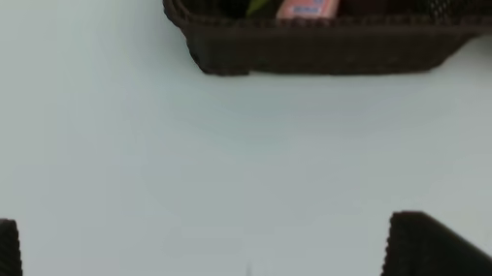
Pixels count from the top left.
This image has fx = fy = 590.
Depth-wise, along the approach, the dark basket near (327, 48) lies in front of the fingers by 37.8 centimeters.
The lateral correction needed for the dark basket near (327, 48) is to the right.
